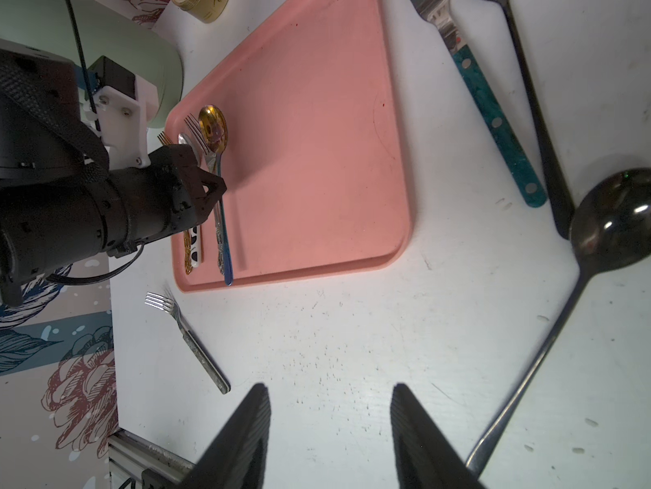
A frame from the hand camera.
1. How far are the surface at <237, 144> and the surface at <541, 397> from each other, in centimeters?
37.3 cm or so.
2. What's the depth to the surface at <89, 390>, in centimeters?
That's 62.9 cm.
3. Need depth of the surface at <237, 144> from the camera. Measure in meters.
It's 0.352 m away.
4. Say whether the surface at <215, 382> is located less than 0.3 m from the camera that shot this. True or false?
False.
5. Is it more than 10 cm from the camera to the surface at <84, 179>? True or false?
True.
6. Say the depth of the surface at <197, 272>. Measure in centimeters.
Roughly 41.3 cm.
